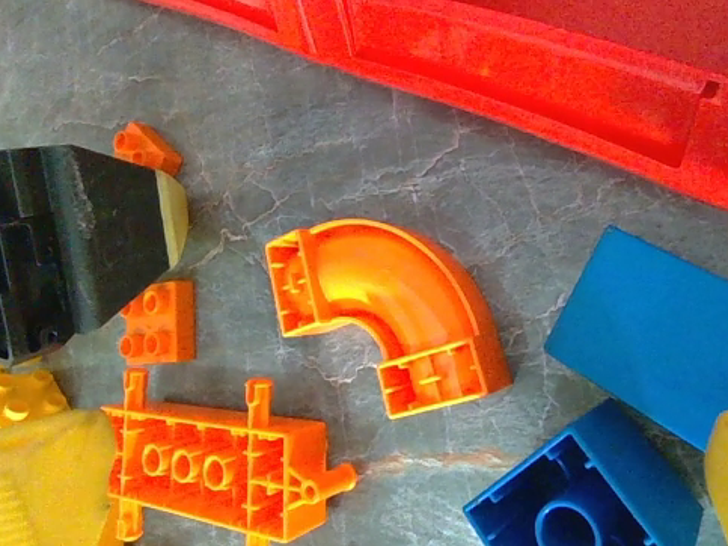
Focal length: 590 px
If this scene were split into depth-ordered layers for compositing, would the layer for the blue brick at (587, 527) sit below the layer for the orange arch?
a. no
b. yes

a

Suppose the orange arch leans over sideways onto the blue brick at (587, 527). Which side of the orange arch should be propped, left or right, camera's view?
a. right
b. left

a

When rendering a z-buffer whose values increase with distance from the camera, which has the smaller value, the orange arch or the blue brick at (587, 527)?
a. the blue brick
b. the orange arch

a

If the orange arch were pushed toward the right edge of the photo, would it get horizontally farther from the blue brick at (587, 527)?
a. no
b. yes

a

